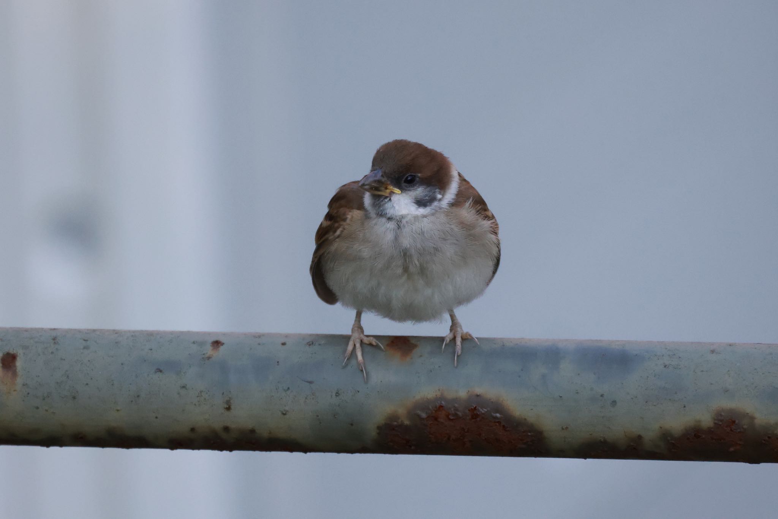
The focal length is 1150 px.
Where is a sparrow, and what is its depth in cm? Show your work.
Position in the image: (406, 244)
Endpoints: (343, 363), (450, 162)
Size in the image = √((450 − 343)² + (363 − 162)²) = 228 px
Real size ≈ 8.4 cm
Distance = focal length × real size / size in the image = 1150 × 8.4 / 228 = 42.4 cm
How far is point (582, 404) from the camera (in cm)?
29.7
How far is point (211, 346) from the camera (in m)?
0.307
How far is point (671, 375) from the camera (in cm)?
29.5
